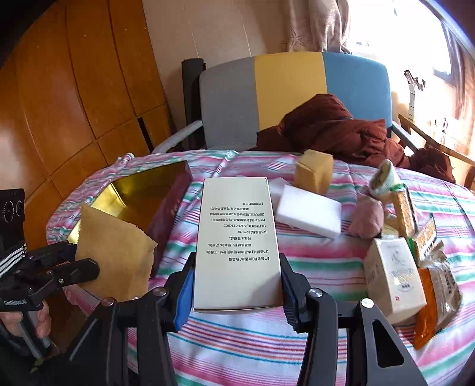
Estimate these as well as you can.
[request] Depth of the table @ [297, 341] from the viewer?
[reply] 5.8 in
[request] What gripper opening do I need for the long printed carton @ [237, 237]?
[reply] 1.9 in
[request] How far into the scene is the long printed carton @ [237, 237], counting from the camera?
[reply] 4.2 in
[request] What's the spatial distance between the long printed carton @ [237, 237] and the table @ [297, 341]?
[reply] 5.6 in
